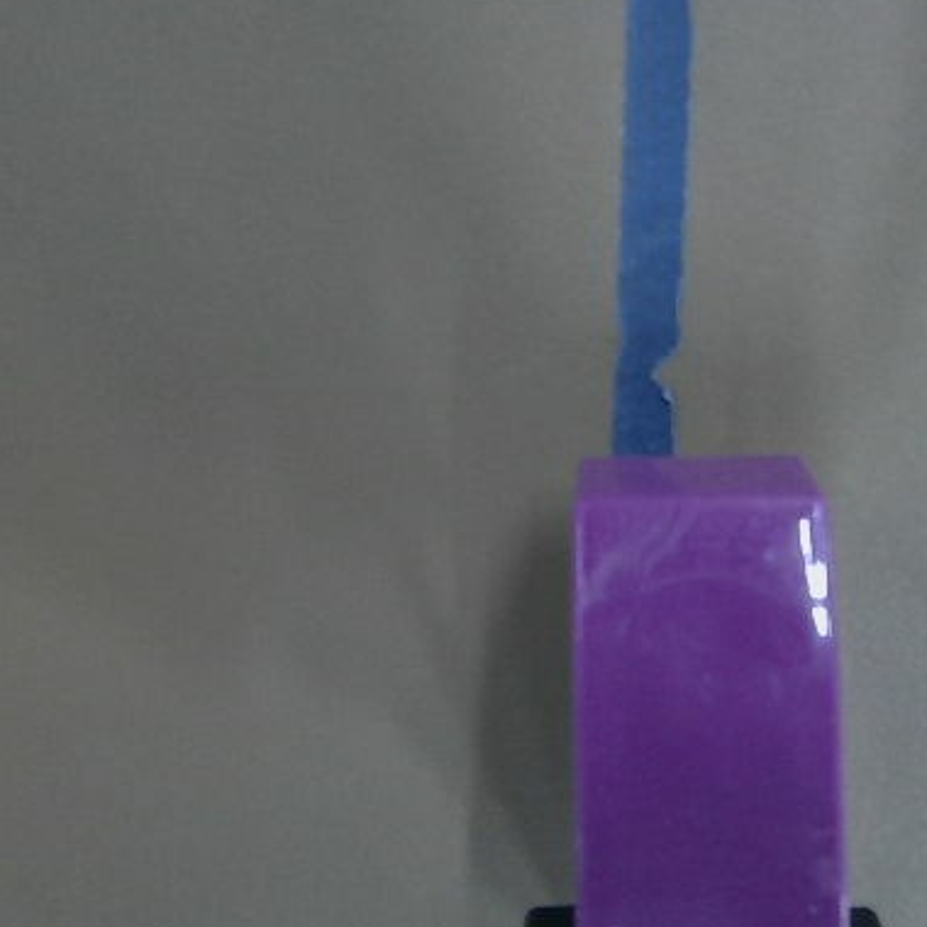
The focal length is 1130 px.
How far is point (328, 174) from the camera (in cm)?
17.1
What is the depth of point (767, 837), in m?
0.129
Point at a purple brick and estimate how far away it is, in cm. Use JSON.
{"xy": [706, 618], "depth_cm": 12.9}
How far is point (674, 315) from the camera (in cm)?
17.3
